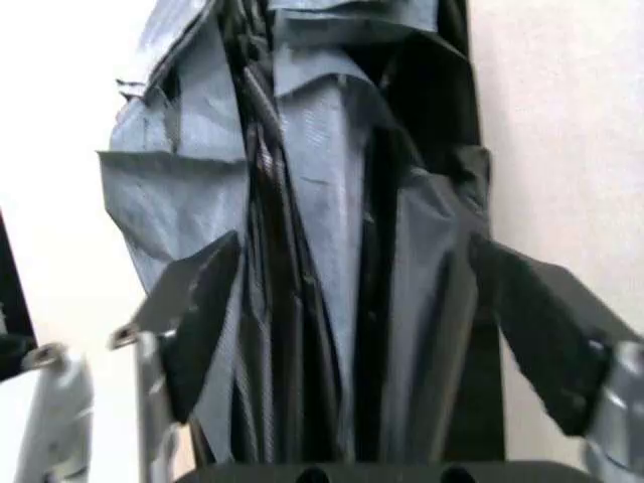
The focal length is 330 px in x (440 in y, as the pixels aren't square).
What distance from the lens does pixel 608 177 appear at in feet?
0.641

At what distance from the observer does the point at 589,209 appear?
0.202 m

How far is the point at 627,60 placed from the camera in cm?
18.4

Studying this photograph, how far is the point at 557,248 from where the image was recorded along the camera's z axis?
212 millimetres

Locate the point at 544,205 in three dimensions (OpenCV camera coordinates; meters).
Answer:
(0.148, -0.019, 0.212)

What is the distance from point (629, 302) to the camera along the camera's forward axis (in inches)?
7.89

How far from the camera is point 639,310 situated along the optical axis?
0.652 ft

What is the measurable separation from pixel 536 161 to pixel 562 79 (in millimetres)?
38

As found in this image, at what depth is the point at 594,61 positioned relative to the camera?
0.623ft

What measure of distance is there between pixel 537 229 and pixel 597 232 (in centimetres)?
3.1

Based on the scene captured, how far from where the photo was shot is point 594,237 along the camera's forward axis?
20.3 cm

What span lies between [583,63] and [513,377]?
0.546ft

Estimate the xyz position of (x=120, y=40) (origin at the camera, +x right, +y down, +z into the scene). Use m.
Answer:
(-0.227, -0.174, 0.371)

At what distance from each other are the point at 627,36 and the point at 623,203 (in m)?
0.071

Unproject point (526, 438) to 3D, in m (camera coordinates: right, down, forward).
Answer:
(0.157, 0.110, 0.244)

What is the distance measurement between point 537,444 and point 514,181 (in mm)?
149

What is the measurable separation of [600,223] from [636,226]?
0.017 m

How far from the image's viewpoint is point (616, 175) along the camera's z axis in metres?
0.193
